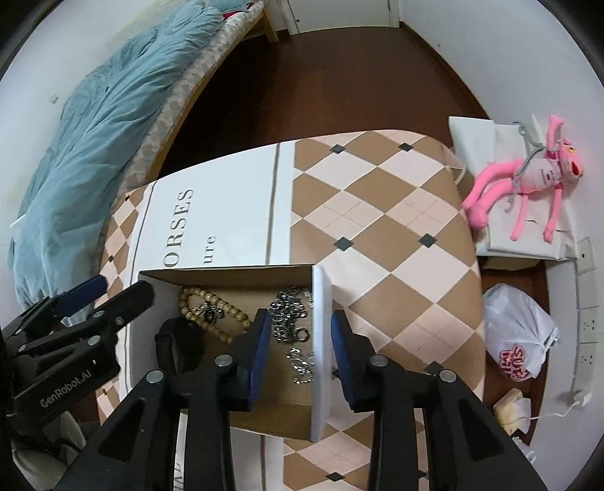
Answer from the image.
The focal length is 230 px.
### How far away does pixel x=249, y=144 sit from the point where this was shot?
0.925 meters.

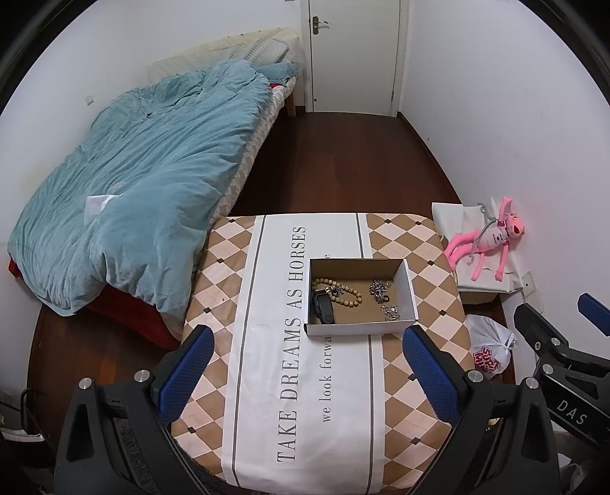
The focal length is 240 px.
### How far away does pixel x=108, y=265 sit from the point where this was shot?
0.330 meters.

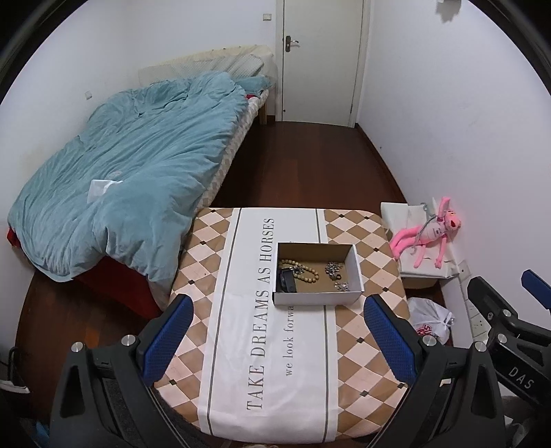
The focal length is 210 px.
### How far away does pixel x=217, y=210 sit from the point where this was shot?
0.626 meters.

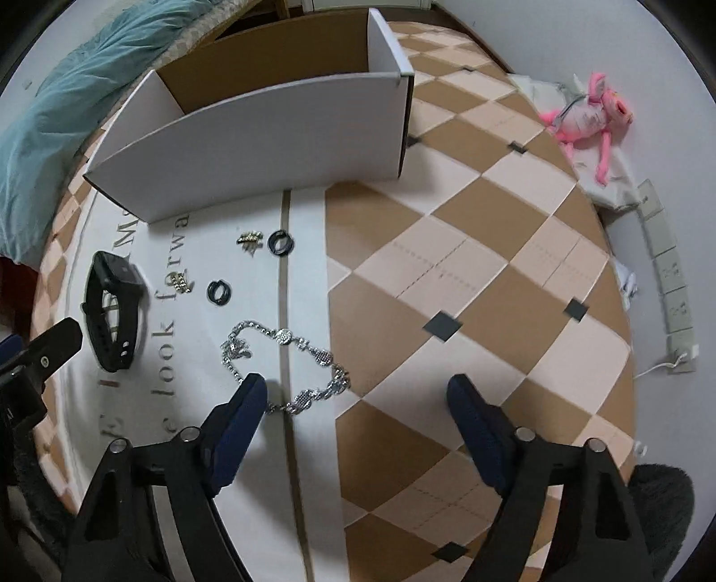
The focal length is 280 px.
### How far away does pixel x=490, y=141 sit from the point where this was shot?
0.153 meters.

